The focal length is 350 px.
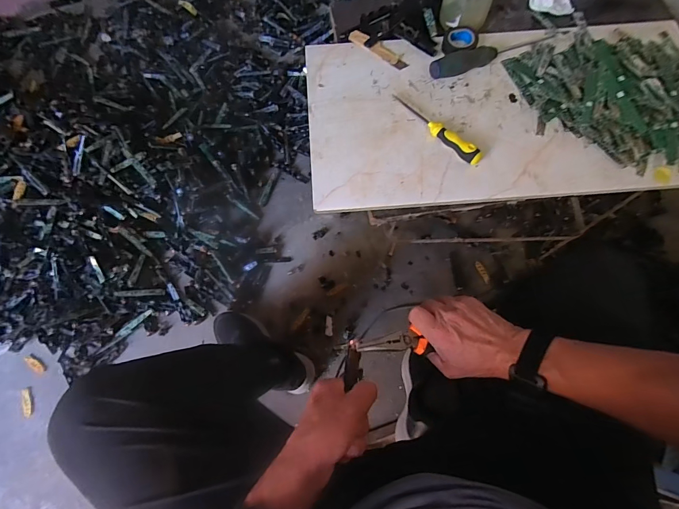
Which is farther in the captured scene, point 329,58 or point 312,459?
point 329,58

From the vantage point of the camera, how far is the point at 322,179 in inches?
18.50

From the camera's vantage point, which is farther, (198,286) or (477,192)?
(198,286)

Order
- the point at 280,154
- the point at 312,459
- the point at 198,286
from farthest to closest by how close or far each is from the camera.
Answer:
the point at 280,154 → the point at 198,286 → the point at 312,459

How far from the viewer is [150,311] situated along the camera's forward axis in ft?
2.70

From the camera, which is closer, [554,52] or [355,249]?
[554,52]

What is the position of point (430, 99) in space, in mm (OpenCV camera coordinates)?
(133, -227, 517)

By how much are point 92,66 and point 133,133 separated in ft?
1.42

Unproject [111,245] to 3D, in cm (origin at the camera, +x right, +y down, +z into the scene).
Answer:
(-52.6, -2.1, 81.8)

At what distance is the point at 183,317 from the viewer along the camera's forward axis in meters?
0.83

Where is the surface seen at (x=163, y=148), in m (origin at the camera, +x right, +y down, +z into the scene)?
(-0.427, -0.258, 0.862)

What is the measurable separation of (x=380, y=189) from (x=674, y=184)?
1.283 feet

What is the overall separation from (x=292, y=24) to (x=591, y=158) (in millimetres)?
972

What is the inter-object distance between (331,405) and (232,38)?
113.9 cm

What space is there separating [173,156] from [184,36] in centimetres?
46.9

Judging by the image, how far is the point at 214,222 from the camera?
2.947 feet

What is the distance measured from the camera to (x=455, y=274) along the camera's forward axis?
88.4 centimetres

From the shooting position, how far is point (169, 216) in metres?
0.89

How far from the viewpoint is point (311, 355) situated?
2.638 feet

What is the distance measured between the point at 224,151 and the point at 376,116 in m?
0.54

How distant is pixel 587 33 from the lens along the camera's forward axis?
0.54 metres

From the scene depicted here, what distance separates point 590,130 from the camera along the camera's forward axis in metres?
0.48

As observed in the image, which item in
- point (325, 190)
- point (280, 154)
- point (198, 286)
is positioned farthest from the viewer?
point (280, 154)
